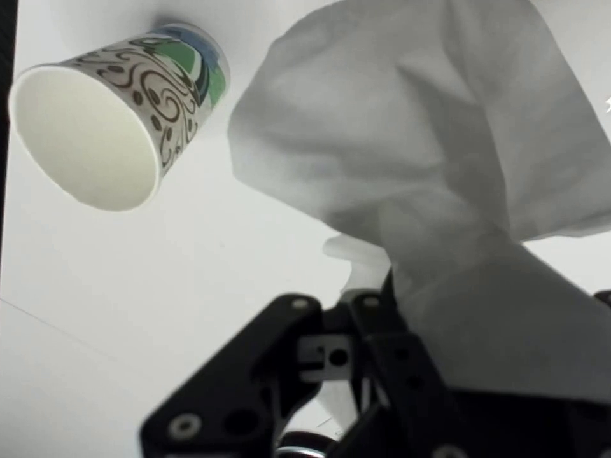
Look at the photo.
Question: How broad is the paper cup @ (110, 109)? Answer in cm.
Answer: 8.0 centimeters

Question: Quick one: the paper cup @ (110, 109) or the napkin @ (415, 128), which is farther out from the camera?
Answer: the paper cup

Question: Check the length of the paper cup @ (110, 109). Answer in cm.
Answer: 11.5 centimeters

